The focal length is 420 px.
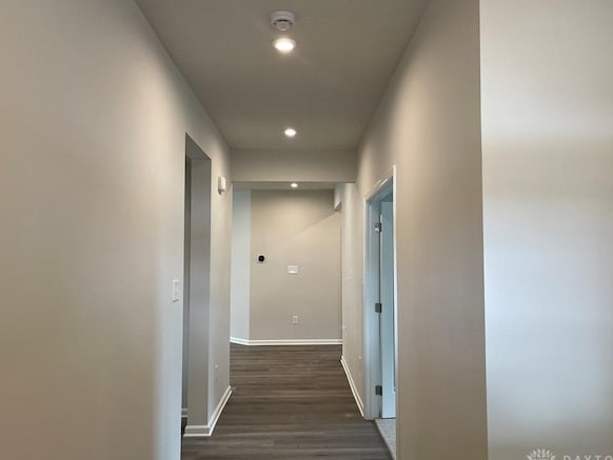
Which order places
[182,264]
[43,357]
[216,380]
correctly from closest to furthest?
1. [43,357]
2. [182,264]
3. [216,380]

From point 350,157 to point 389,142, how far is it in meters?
1.82

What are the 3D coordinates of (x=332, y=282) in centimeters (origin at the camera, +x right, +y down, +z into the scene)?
(43, 87, 691)

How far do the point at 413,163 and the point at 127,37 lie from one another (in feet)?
4.63

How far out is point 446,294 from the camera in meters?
1.59

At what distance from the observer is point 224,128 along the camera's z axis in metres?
3.73

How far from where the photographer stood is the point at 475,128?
1.30 metres

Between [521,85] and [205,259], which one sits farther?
[205,259]

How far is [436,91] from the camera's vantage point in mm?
1713

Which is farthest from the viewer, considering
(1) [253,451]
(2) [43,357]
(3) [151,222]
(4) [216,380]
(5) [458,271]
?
(4) [216,380]

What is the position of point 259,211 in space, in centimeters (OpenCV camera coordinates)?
(-78, -32, 697)

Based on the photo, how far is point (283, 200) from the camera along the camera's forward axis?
6962 millimetres

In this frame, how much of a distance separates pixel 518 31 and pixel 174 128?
72.5 inches

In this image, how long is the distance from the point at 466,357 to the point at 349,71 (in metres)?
1.81

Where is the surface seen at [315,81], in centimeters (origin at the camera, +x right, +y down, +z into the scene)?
(6, -96, 267)

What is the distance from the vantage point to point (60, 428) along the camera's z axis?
50.4 inches

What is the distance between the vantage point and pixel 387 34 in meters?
2.05

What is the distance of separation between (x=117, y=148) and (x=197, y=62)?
1.00 m

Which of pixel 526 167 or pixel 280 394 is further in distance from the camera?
pixel 280 394

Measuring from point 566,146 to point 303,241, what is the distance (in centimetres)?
575

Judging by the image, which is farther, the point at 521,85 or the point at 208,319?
the point at 208,319

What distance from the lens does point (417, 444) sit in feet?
6.75

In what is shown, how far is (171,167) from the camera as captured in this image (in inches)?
93.9
